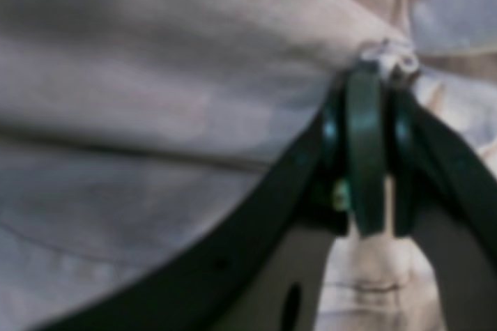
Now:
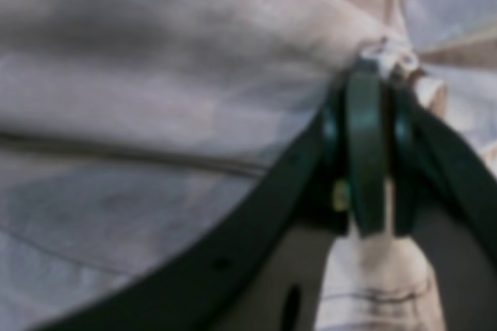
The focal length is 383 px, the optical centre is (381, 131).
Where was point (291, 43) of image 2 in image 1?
moved
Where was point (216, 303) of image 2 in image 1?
on the gripper
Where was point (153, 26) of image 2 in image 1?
moved
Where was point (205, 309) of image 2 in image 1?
on the gripper
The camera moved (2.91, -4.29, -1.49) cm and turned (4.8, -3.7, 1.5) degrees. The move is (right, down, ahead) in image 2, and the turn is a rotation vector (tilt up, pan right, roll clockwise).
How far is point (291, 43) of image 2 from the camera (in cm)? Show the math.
Same point in image 1: it moved, so can't triangulate
Estimated depth ≈ 11.5 cm
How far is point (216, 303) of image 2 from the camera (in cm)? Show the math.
Same point in image 1: it moves with the camera, so can't triangulate
Estimated depth ≈ 5.0 cm
